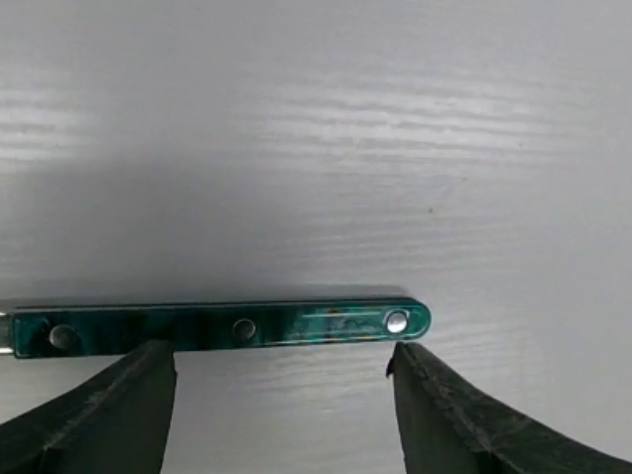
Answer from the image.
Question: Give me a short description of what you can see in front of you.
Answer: A long, narrow, dark green object with a rounded end and round rivet-like spots lies on a pale grey surface with a faint wood-grain texture. It runs in from the left edge of the view, and the rest of the surface is mostly bare. The two dark fingers of your gripper show at the bottom.

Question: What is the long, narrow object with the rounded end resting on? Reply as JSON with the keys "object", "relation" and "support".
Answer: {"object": "long narrow object with a rounded end", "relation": "on", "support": "pale grey surface"}

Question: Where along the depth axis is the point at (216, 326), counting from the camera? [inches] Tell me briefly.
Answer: It's roughly 6.5 in from the lens.

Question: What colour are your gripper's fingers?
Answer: Black or dark grey

